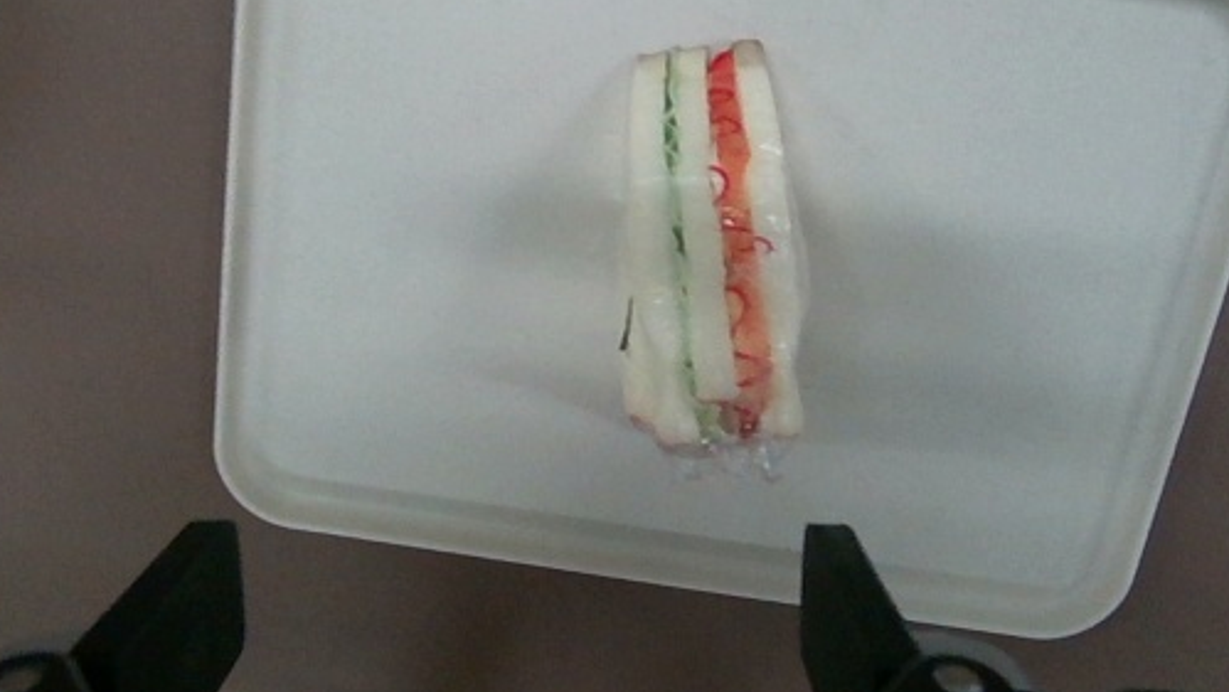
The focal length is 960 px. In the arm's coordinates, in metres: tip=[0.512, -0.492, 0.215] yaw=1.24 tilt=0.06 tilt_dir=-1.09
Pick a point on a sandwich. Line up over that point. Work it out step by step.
Sandwich: at (710, 242)
Spot straight below the gripper: (589, 248)
Offset right in the picture ≈ 0.042 m
Offset up in the picture ≈ 0.017 m
Picture right, in the arm's axes = (cos(yaw), sin(yaw)) = (cos(1.24), sin(1.24)) = (0.325, 0.946)
Picture up, in the arm's axes = (-sin(yaw), cos(yaw)) = (-0.946, 0.325)
Move = offset right × picture right + offset up × picture up = 0.042 × (0.325, 0.946) + 0.017 × (-0.946, 0.325) = (-0.002, 0.045) m
New position = tip + move = (0.512, -0.492) + (-0.002, 0.045) = (0.510, -0.447) m
Length of the move = √((-0.002)² + 0.045²) = 0.045 m
Lined up already (within 0.02 m)? 0.045 ≥ 0.02, so no
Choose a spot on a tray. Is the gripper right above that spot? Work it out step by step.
Tray: at (422, 119)
Spot straight below the gripper: (589, 248)
Offset right in the picture ≈ -0.063 m
Offset up in the picture ≈ 0.050 m
Picture right, in the arm's axes = (cos(yaw), sin(yaw)) = (cos(1.24), sin(1.24)) = (0.325, 0.946)
Picture up, in the arm's axes = (-sin(yaw), cos(yaw)) = (-0.946, 0.325)
Move = offset right × picture right + offset up × picture up = -0.063 × (0.325, 0.946) + 0.050 × (-0.946, 0.325) = (-0.068, -0.043) m
New position = tip + move = (0.512, -0.492) + (-0.068, -0.043) = (0.444, -0.535) m
Length of the move = √((-0.068)² + (-0.043)²) = 0.080 m
Lined up (within 0.02 m)? 0.080 ≥ 0.02, so no
